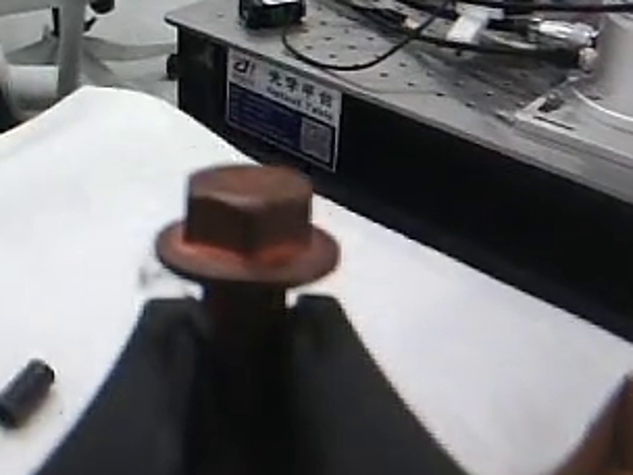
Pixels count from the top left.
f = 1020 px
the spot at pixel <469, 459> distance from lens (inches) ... 20.5
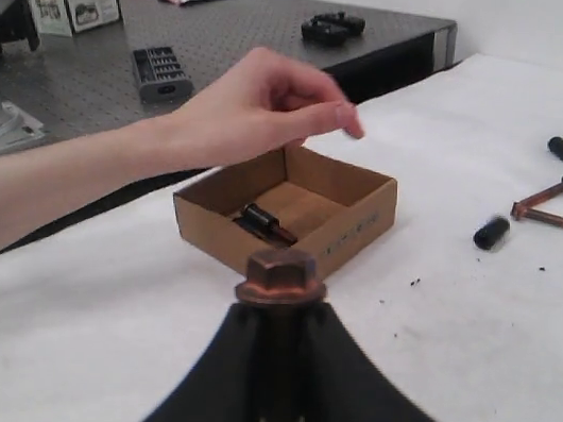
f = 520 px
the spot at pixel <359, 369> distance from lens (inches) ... 3.4
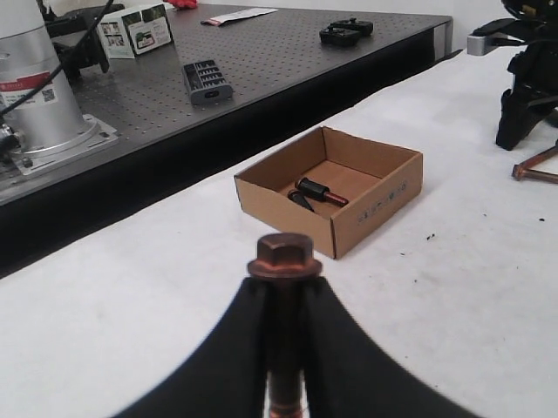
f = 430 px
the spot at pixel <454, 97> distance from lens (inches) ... 27.7
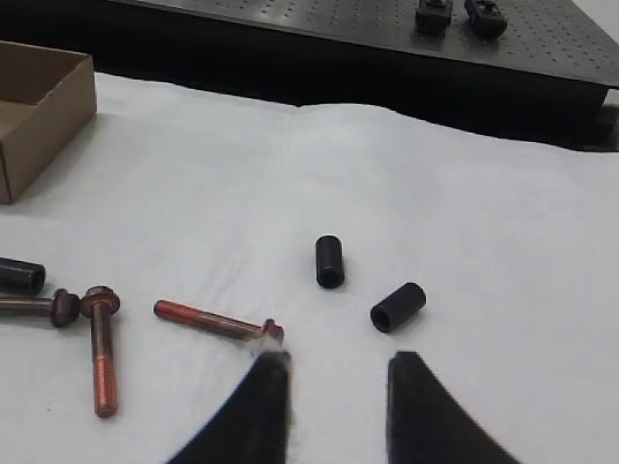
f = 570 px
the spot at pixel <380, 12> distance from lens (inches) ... 25.8
